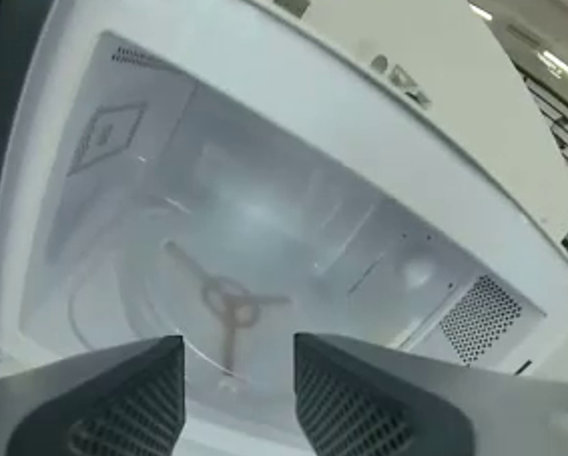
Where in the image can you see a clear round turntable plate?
(213, 290)

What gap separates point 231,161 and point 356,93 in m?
0.282

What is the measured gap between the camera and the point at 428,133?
4.48 inches

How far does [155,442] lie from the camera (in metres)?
0.084

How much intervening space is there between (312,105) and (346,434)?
0.108m

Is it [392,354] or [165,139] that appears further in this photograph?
[165,139]

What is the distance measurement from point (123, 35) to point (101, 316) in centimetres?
19.5

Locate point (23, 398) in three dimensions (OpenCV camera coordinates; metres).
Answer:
(-0.059, 0.042, 0.052)

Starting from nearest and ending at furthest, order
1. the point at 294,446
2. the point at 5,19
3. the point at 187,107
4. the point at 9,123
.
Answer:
1. the point at 5,19
2. the point at 9,123
3. the point at 294,446
4. the point at 187,107

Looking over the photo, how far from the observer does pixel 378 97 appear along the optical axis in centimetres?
10.5

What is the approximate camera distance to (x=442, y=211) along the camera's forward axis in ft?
0.430

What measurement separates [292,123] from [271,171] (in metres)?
0.276

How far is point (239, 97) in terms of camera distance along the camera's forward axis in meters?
0.102

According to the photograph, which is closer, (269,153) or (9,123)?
(9,123)

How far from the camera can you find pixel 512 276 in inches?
6.09

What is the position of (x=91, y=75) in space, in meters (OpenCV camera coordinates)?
(-0.076, -0.060, 0.097)

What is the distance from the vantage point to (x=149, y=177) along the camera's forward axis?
0.357 metres

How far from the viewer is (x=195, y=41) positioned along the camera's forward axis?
0.090m
